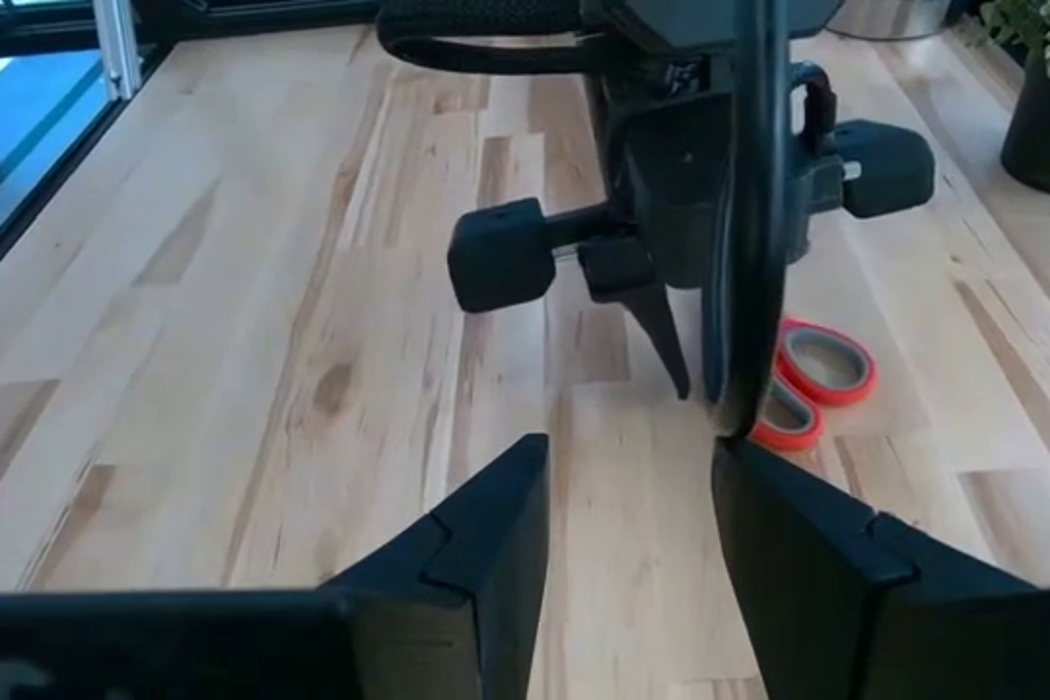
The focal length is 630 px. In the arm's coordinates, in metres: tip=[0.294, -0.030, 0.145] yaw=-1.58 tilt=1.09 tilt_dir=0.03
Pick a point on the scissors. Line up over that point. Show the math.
Scissors: at (823, 366)
Going straight down, the gripper lands at: (640, 691)
Error right in the picture: about 0.097 m
Error up in the picture: about 0.142 m
Picture right, in the arm's axes = (cos(yaw), sin(yaw)) = (cos(-1.58), sin(-1.58)) = (-0.009, -1.000)
Picture up, in the arm's axes = (-sin(yaw), cos(yaw)) = (1.000, -0.009)
Move = error right * picture right + error up * picture up = 0.097 * (-0.009, -1.000) + 0.142 * (1.000, -0.009) = (0.141, -0.098) m
New position = tip + move = (0.294, -0.030) + (0.141, -0.098) = (0.435, -0.128) m
Distance to move = sqrt(0.141^2 + (-0.098)^2) = 0.172 m
Lined up already (within 0.02 m)? 0.172 >= 0.02, so no
